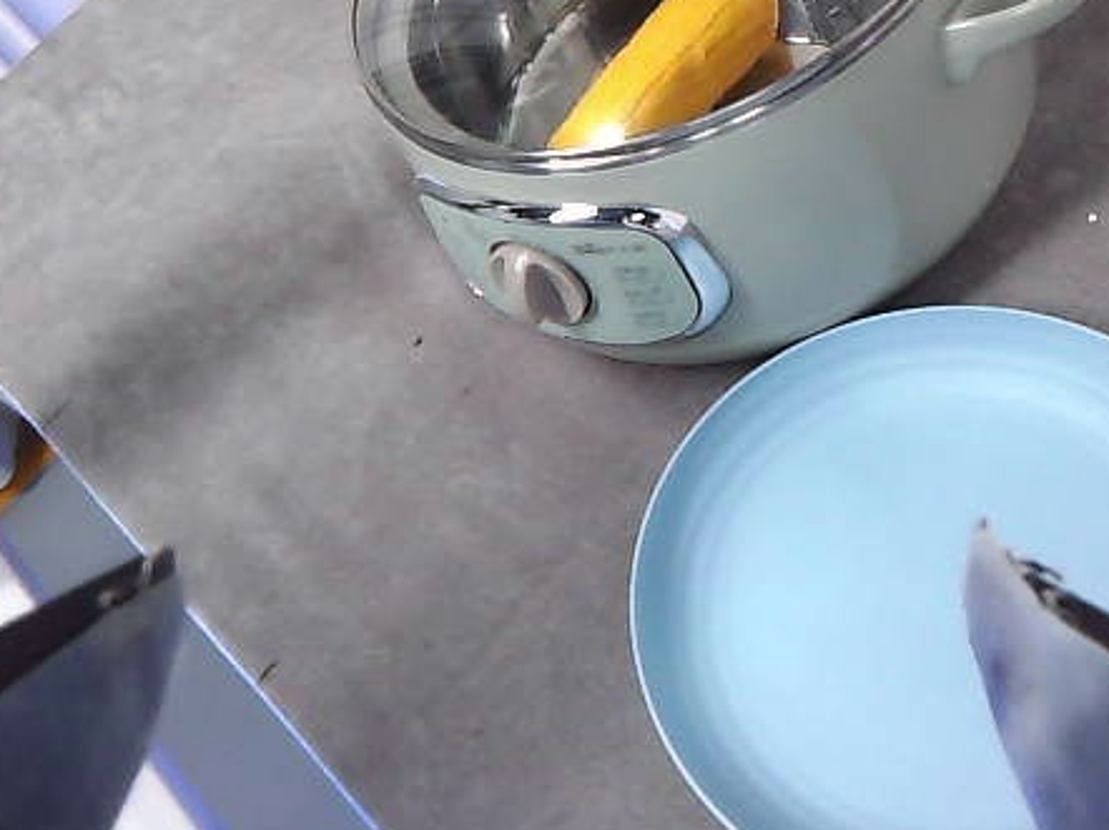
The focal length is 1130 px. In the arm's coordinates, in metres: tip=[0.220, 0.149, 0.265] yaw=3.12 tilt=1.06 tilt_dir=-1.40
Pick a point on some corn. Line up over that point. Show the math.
Corn: pixel (671, 53)
Spot straight below the gripper: below the picture
Error right in the picture ≈ -0.017 m
Error up in the picture ≈ 0.302 m
Picture right, in the arm's axes = (cos(yaw), sin(yaw)) = (cos(3.12), sin(3.12)) = (-1.000, 0.022)
Picture up, in the arm's axes = (-sin(yaw), cos(yaw)) = (-0.022, -1.000)
Move = error right × picture right + error up × picture up = -0.017 × (-1.000, 0.022) + 0.302 × (-0.022, -1.000) = (0.010, -0.302) m
New position = tip + move = (0.220, 0.149) + (0.010, -0.302) = (0.230, -0.153) m
Distance to move = √(0.010² + (-0.302)²) = 0.302 m
Lined up already (within 0.02 m)? 0.302 ≥ 0.02, so no
